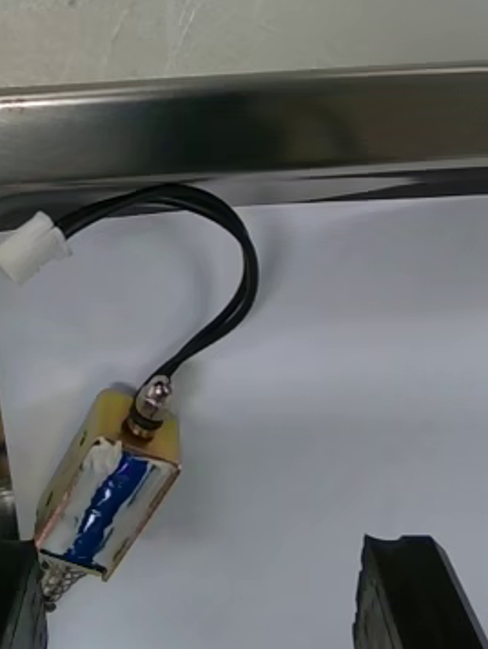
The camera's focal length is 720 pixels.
- range offset the spot at pixel (0, 26) behind the spot at pixel (343, 78): 2.2 centimetres.
- range offset the spot at pixel (448, 252) behind the spot at pixel (15, 256): 4.1 centimetres.
- range offset the spot at pixel (251, 339) behind the spot at pixel (26, 588): 3.3 centimetres.
- measured depth of the spot at pixel (95, 258): 12.0 centimetres.
